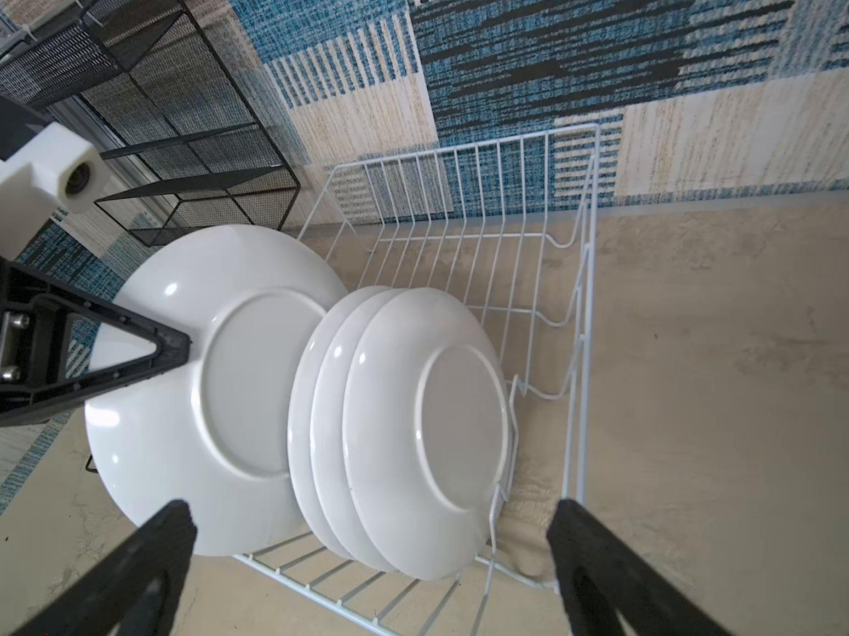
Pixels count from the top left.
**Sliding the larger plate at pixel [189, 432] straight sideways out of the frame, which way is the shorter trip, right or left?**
left

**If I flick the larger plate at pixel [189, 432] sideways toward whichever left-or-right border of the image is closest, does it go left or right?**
left

